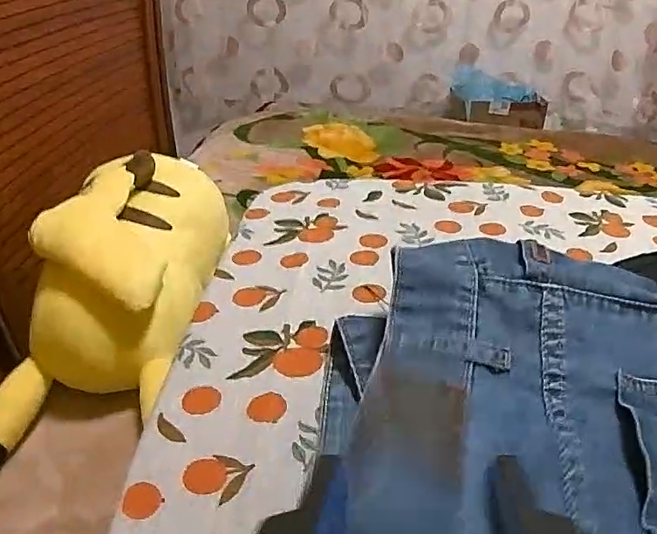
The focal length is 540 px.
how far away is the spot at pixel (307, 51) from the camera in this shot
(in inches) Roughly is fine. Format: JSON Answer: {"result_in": 80}
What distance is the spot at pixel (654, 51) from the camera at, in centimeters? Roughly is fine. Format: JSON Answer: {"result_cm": 178}
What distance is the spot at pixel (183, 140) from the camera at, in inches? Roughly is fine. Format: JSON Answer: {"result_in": 89}
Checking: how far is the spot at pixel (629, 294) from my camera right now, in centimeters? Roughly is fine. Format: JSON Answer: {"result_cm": 25}
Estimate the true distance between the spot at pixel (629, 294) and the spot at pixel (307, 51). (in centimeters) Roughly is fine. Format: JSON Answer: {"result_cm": 200}
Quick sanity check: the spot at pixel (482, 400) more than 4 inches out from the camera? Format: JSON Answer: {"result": true}
